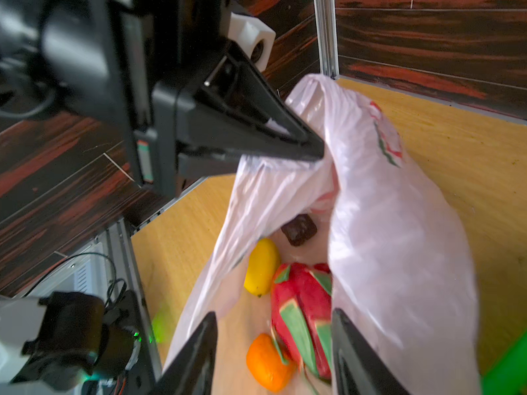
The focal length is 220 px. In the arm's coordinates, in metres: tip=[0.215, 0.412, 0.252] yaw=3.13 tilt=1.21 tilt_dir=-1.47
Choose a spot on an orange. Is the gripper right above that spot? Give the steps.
Orange: at (272, 373)
Spot straight below the gripper: (319, 366)
Offset right in the image: about -0.058 m
Offset up in the image: about -0.001 m
Image right, in the arm's axes = (cos(yaw), sin(yaw)) = (cos(3.13), sin(3.13)) = (-1.000, 0.012)
Image up, in the arm's axes = (-sin(yaw), cos(yaw)) = (-0.012, -1.000)
Move = offset right * image right + offset up * image up = -0.058 * (-1.000, 0.012) + (-0.001) * (-0.012, -1.000) = (0.058, 0.000) m
New position = tip + move = (0.215, 0.412) + (0.058, 0.000) = (0.273, 0.412) m
Distance to move = sqrt(0.058^2 + 0.000^2) = 0.058 m
Lined up (within 0.02 m)? 0.058 >= 0.02, so no
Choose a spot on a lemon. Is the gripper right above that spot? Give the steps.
Lemon: at (263, 264)
Spot straight below the gripper: (319, 366)
Offset right in the image: about -0.066 m
Offset up in the image: about 0.119 m
Image right, in the arm's axes = (cos(yaw), sin(yaw)) = (cos(3.13), sin(3.13)) = (-1.000, 0.012)
Image up, in the arm's axes = (-sin(yaw), cos(yaw)) = (-0.012, -1.000)
Move = offset right * image right + offset up * image up = -0.066 * (-1.000, 0.012) + 0.119 * (-0.012, -1.000) = (0.065, -0.120) m
New position = tip + move = (0.215, 0.412) + (0.065, -0.120) = (0.280, 0.292) m
Distance to move = sqrt(0.065^2 + (-0.120)^2) = 0.136 m
Lined up (within 0.02 m)? 0.136 >= 0.02, so no
